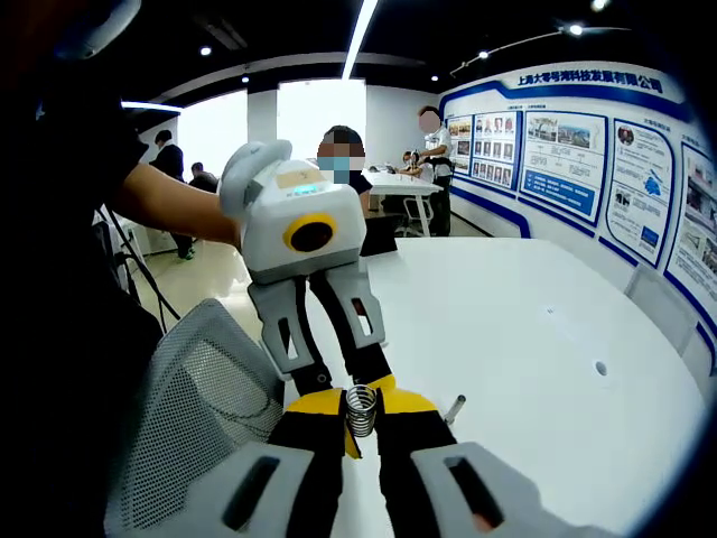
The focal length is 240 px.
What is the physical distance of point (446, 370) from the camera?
0.34 metres

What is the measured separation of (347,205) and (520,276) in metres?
0.69

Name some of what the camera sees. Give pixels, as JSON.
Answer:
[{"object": "spring", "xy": [360, 409]}]

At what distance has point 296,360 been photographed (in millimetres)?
134

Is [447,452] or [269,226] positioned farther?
[269,226]

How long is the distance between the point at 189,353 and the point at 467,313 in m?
0.49

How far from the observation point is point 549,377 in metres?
0.29

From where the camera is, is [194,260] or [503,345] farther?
[194,260]

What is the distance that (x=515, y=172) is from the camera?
91.18 inches

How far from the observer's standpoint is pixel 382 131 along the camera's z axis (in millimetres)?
3983

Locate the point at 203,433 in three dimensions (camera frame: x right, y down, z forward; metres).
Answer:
(-0.176, 0.172, 0.173)

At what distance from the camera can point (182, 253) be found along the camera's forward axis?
2.48 meters

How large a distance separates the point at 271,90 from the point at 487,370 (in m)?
5.12

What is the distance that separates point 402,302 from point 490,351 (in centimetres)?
21.3

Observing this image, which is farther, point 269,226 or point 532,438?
point 532,438

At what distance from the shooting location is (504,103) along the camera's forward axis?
2.09m

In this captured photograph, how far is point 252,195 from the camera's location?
0.11 metres

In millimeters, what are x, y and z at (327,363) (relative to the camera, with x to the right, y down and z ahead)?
(-56, 137, 356)
